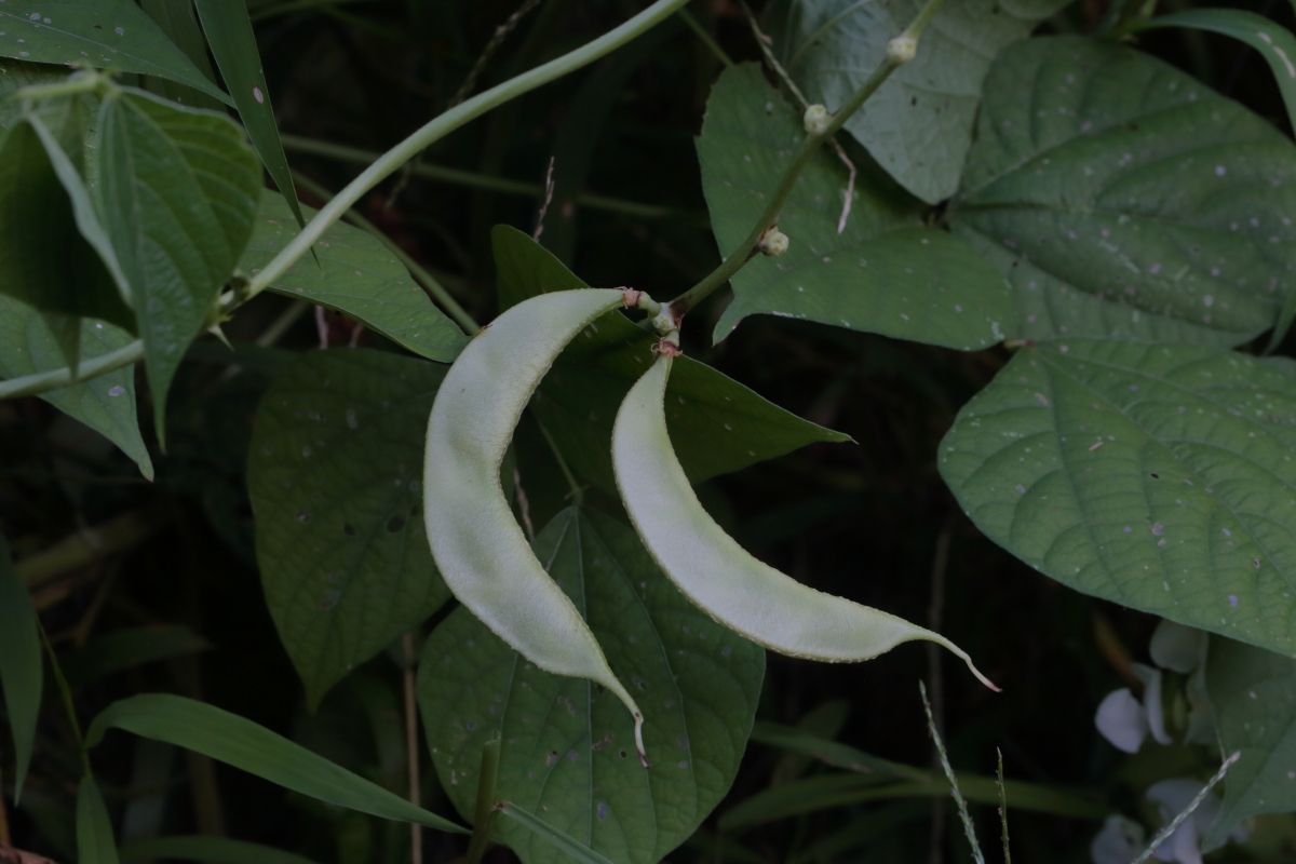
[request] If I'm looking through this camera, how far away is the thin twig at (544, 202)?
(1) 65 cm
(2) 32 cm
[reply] (2) 32 cm
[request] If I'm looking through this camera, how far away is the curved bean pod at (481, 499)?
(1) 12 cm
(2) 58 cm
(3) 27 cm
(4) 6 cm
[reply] (3) 27 cm
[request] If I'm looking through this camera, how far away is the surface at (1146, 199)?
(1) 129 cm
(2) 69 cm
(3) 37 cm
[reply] (3) 37 cm
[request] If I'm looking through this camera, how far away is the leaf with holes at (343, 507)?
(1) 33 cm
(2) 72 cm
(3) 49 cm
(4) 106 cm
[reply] (1) 33 cm
